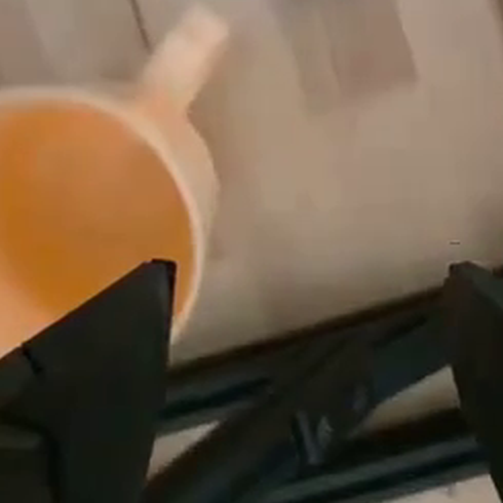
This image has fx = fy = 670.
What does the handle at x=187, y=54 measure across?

2.2 cm wide.

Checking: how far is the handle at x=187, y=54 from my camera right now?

That's 25.5 cm.

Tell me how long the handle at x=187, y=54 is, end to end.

3.9 cm or so.

